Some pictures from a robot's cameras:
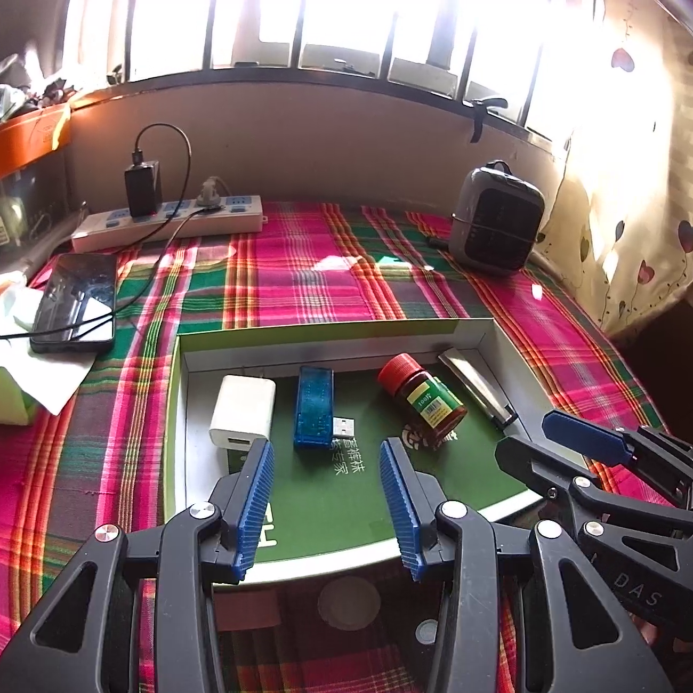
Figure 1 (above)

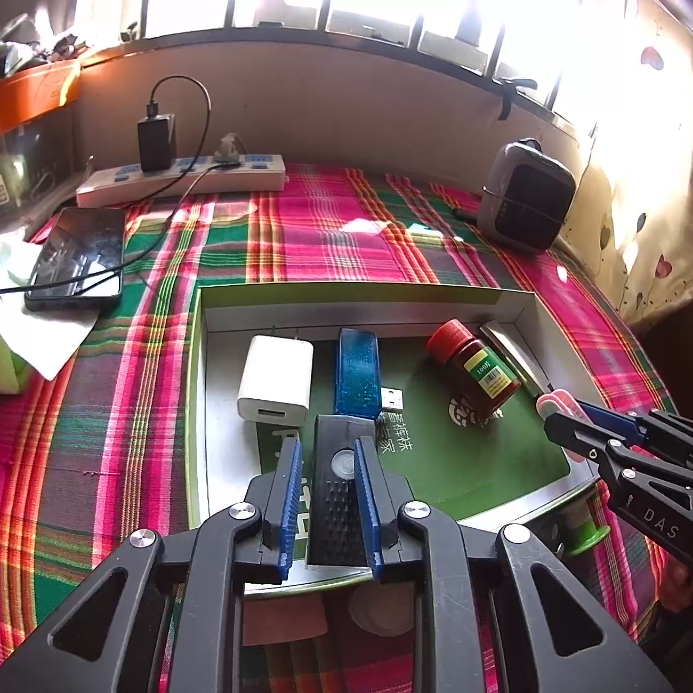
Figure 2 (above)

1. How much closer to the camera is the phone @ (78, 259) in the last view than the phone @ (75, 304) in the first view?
3.1 cm
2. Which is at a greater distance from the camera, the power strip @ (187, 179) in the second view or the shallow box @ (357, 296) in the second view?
the power strip
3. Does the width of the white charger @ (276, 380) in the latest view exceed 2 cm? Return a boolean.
true
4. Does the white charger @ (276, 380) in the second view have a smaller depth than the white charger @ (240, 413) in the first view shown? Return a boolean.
true
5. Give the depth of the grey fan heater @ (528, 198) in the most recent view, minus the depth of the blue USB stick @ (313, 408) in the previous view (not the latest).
10.6 cm
